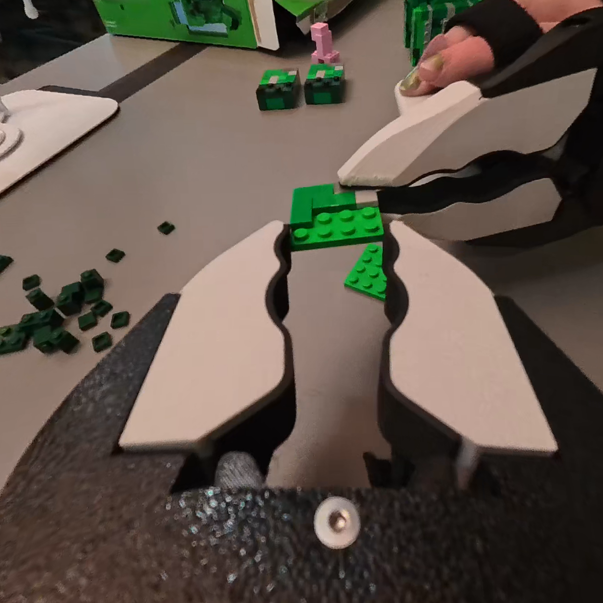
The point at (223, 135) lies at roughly 12.6 in from the camera.
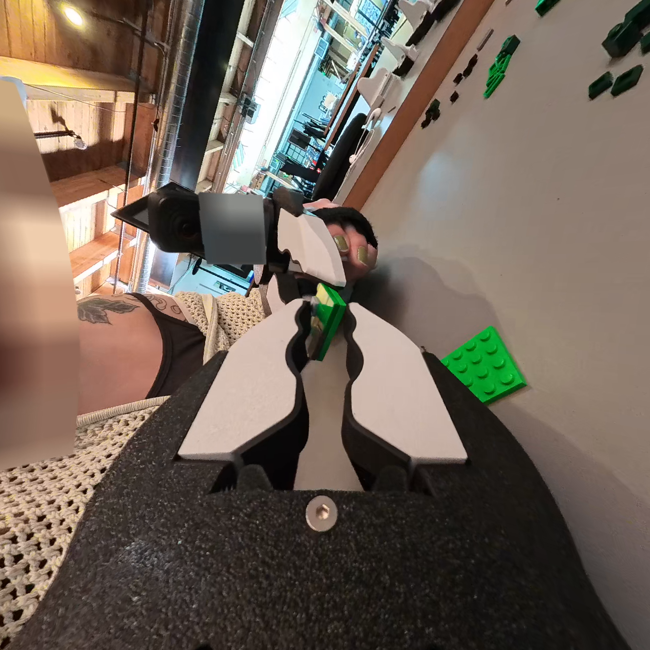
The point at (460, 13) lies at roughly 12.5 in from the camera.
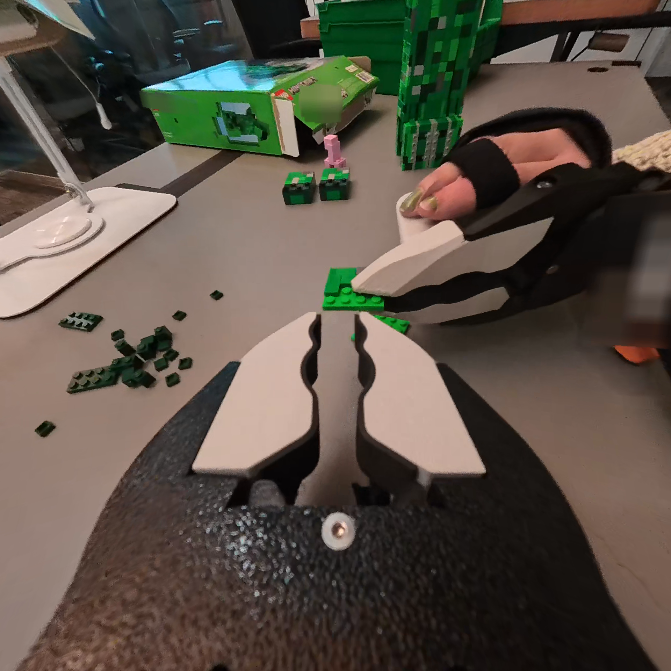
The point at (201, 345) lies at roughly 8.5 in from the camera.
